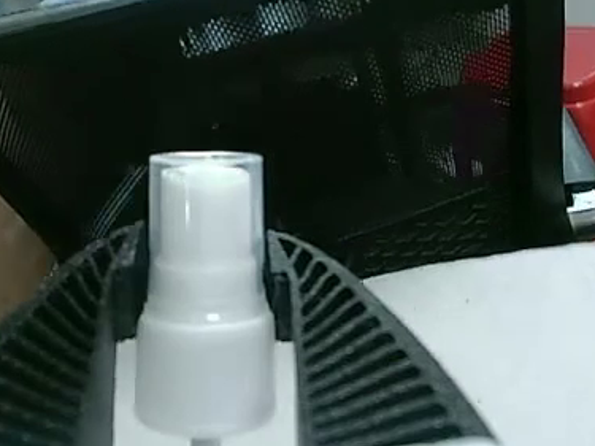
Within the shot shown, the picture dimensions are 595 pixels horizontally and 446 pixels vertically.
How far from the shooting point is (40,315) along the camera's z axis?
0.107 metres

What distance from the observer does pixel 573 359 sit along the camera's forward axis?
36.1cm

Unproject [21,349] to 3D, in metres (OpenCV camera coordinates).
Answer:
(-0.039, 0.018, 0.100)

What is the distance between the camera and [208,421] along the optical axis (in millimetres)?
127

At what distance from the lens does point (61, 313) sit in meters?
0.108

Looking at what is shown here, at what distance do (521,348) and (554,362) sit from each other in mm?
18

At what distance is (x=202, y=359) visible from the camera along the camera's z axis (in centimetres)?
12.5

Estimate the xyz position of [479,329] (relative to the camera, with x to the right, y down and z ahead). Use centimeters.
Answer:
(9.4, 5.5, 39.3)

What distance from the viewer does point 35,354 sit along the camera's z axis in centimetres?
9.9

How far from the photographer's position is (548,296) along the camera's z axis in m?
0.400

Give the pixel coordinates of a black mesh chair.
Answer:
(365,96)

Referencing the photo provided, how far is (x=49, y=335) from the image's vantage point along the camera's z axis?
0.104 m
